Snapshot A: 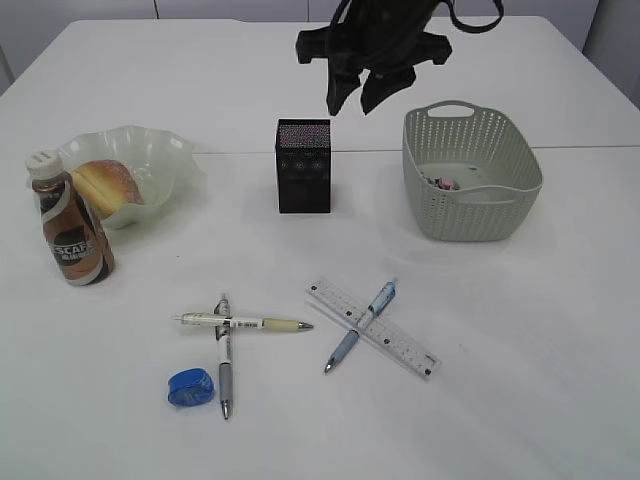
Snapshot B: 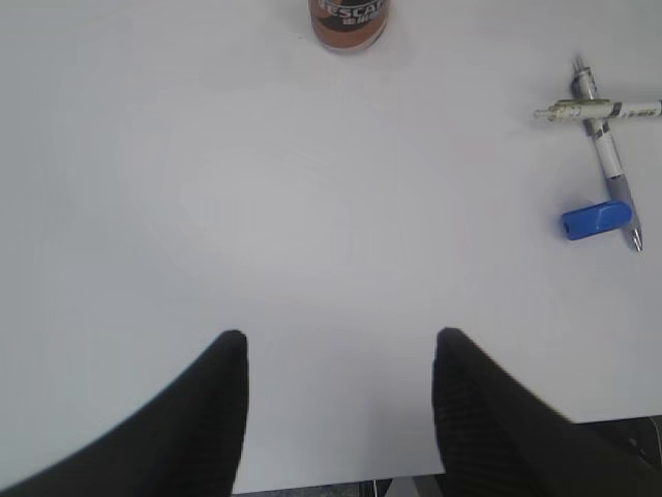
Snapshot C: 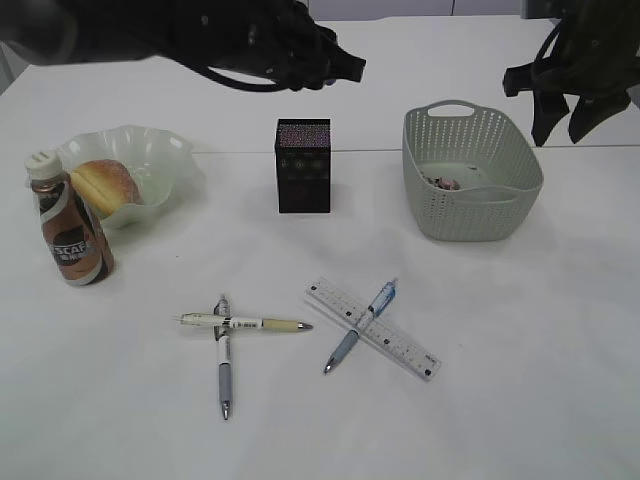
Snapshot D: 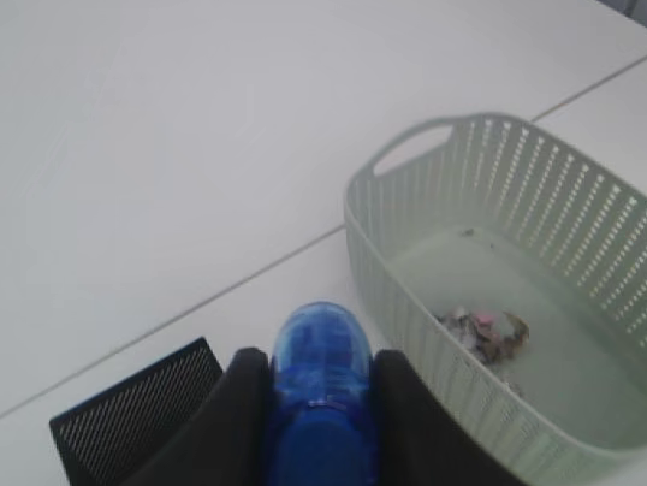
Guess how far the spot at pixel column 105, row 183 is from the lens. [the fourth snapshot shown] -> The estimated depth of the spot at pixel column 105, row 183 from the camera is 47.9 cm.
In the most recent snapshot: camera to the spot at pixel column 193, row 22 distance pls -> The camera depth at the spot at pixel column 193, row 22 is 62.8 cm.
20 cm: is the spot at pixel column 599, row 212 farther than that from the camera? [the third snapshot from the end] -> yep
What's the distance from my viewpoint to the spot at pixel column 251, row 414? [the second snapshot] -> The camera depth at the spot at pixel column 251, row 414 is 36.1 cm.
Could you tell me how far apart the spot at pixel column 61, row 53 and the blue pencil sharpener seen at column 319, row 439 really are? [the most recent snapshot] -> From the spot at pixel column 61, row 53 to the blue pencil sharpener seen at column 319, row 439 it is 60.2 cm.
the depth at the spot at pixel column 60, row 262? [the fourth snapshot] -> As far as I can tell, the spot at pixel column 60, row 262 is 42.8 cm from the camera.
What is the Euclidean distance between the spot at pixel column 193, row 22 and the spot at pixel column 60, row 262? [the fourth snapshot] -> Measured point to point, the spot at pixel column 193, row 22 and the spot at pixel column 60, row 262 are 32.3 cm apart.
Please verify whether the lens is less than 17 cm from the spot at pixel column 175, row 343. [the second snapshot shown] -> nope
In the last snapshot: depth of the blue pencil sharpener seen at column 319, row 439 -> The camera's distance to the blue pencil sharpener seen at column 319, row 439 comes out to 9.4 cm.
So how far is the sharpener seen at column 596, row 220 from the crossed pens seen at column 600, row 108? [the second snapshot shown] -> The 3D distance between the sharpener seen at column 596, row 220 and the crossed pens seen at column 600, row 108 comes to 8.4 cm.
